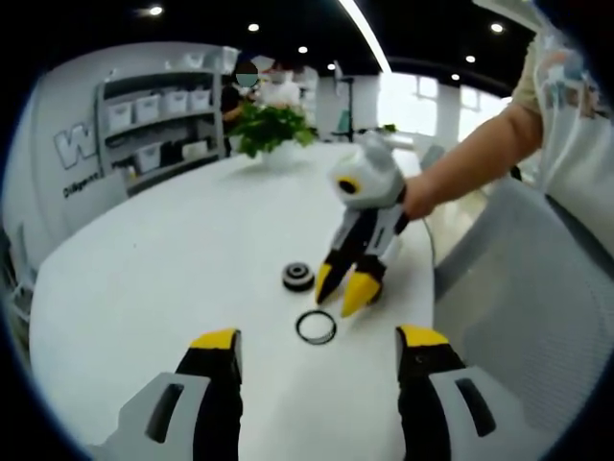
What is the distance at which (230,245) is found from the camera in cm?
35.3

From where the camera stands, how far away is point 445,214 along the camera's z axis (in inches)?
86.48

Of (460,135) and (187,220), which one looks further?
(460,135)

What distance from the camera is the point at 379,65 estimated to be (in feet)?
11.584

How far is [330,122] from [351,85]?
315.5 centimetres

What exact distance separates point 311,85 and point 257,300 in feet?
15.910

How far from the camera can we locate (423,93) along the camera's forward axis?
344.2 centimetres

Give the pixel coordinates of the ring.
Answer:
[298, 327]

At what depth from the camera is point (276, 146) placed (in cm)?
74.8

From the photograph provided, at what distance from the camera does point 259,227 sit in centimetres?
40.5

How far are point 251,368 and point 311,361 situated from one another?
0.061m

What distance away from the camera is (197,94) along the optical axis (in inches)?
60.66

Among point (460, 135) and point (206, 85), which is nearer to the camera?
point (206, 85)

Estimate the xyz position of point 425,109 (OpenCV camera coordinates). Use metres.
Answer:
(2.632, -2.967, 3.608)

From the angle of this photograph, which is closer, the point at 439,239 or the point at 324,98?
the point at 439,239

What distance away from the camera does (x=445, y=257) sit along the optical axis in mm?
279

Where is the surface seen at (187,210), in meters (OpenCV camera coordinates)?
(-0.363, -0.071, 0.500)

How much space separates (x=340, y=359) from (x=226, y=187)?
0.652 m
